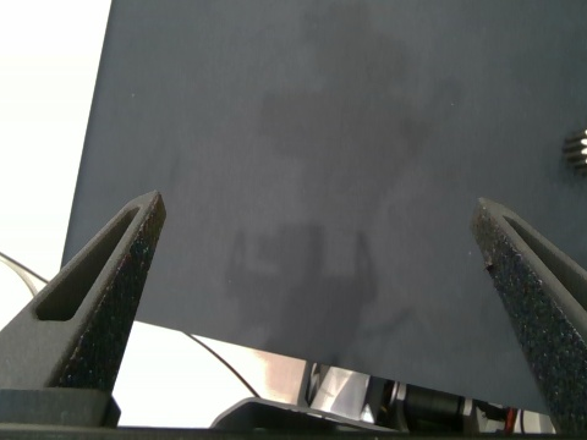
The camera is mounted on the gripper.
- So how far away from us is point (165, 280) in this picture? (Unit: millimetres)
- Around 365 mm
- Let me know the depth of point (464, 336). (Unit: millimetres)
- Around 358 mm
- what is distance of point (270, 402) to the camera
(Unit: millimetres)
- Around 412 mm
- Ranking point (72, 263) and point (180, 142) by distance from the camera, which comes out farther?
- Point (180, 142)
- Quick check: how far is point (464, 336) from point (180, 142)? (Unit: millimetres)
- Around 311 mm
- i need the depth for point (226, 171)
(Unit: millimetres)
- Around 361 mm
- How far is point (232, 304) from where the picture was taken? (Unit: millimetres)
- Around 364 mm
